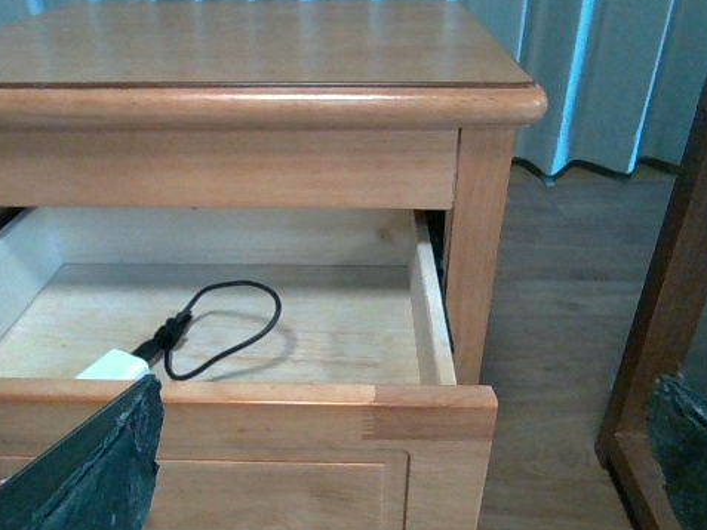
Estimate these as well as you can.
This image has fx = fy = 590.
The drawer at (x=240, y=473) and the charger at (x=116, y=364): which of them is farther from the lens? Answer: the charger
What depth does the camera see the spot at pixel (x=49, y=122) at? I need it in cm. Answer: approximately 38.1 centimeters
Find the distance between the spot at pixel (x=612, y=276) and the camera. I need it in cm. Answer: approximately 105.5 centimeters
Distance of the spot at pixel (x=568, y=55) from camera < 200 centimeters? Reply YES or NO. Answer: YES
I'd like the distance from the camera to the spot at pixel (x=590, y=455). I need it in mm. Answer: approximately 727 millimeters
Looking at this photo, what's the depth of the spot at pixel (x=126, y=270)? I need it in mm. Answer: approximately 553 millimeters
